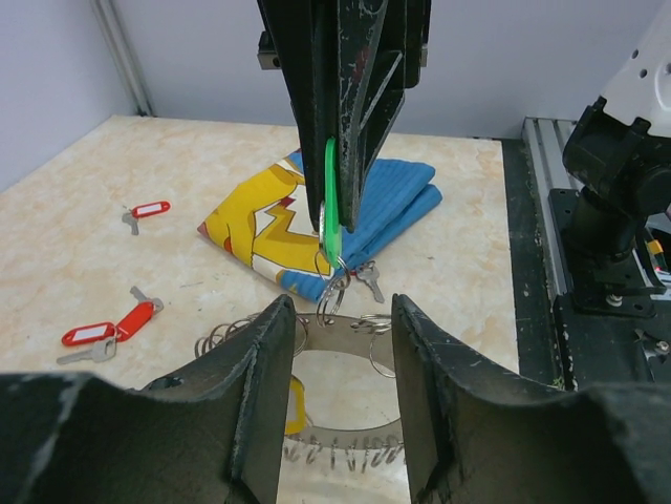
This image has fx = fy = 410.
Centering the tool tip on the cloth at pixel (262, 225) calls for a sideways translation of 93mm to the left.
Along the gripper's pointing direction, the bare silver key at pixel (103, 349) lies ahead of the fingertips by 92mm.
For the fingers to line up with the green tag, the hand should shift 4mm to the left.
